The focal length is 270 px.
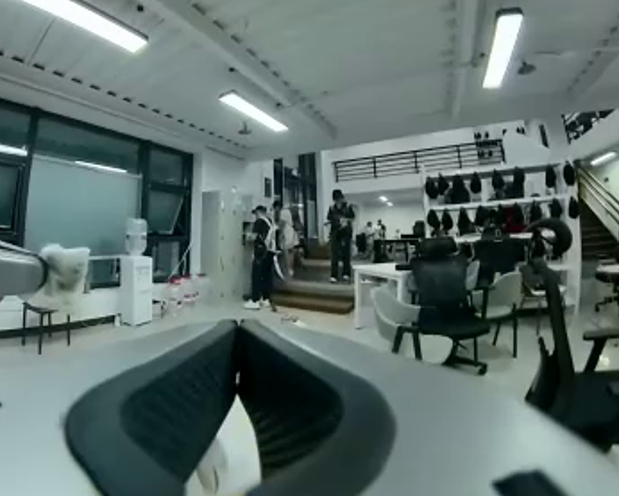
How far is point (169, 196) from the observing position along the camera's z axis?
400.4cm

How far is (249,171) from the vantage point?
5172 mm

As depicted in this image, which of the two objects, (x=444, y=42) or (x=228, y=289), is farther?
(x=228, y=289)

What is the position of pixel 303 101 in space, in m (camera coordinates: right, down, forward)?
(-0.014, -1.786, 3.025)

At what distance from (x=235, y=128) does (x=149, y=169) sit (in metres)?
1.552

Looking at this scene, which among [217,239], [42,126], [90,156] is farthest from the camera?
[217,239]

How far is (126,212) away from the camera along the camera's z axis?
10.627 feet

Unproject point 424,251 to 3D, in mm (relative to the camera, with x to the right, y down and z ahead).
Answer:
(1079, 54, 2571)

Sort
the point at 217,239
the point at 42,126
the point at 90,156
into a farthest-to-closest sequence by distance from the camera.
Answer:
the point at 217,239 → the point at 90,156 → the point at 42,126

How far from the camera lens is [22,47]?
1120 millimetres

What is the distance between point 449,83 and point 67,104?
467.3 centimetres

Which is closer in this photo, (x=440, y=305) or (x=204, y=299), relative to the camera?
(x=440, y=305)

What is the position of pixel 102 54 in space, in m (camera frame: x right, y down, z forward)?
(-1.896, -1.798, 1.623)

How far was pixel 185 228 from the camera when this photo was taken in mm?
4249

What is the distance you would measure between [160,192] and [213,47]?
2808 mm

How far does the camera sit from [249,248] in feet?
15.256

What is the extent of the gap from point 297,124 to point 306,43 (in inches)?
79.64

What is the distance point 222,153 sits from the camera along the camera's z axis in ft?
14.536

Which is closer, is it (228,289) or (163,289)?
(163,289)

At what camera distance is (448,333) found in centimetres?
190.5

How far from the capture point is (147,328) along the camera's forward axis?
2.803m

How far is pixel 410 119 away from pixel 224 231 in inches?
134.53

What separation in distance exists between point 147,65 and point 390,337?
313.8cm
